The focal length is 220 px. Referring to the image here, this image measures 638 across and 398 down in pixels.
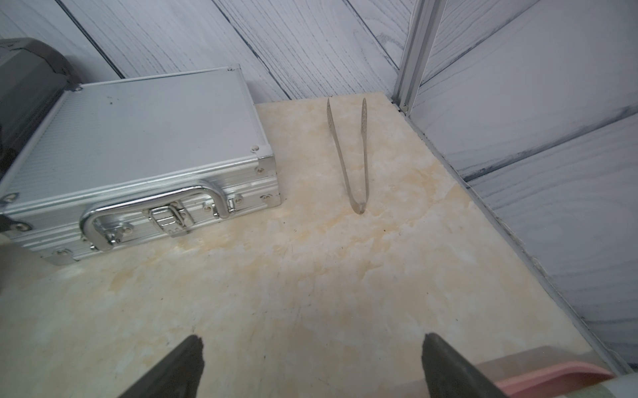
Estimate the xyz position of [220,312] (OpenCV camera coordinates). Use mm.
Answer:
(-74, 80, 165)

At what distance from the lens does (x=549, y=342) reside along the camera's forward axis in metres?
0.159

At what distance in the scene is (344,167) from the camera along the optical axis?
263 millimetres

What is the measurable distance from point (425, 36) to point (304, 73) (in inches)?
7.81

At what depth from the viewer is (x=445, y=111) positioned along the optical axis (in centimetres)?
37.2

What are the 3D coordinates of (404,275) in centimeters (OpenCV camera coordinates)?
(7.2, 6.1, 18.7)

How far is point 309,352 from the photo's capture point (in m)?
0.151

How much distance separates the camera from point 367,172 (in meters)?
0.260

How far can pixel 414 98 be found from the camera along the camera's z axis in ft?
1.375

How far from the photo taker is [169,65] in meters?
0.324

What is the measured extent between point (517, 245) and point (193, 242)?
1.002ft

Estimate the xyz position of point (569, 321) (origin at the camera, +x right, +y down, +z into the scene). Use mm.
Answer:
(190, 87, 169)

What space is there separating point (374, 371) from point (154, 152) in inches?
9.17

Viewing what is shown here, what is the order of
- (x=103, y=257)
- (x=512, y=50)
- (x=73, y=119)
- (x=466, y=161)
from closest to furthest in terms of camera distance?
1. (x=103, y=257)
2. (x=73, y=119)
3. (x=512, y=50)
4. (x=466, y=161)

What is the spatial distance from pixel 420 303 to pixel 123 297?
0.232 meters

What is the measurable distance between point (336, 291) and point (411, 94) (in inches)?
14.66

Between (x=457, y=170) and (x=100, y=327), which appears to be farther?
(x=457, y=170)

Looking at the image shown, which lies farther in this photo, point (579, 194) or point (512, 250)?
point (579, 194)

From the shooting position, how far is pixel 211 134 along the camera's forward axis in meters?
0.213

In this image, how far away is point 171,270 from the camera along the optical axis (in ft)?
0.600

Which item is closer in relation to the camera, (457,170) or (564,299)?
(564,299)

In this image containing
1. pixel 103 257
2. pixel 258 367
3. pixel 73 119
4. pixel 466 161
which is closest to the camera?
pixel 258 367

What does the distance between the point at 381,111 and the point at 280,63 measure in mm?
171
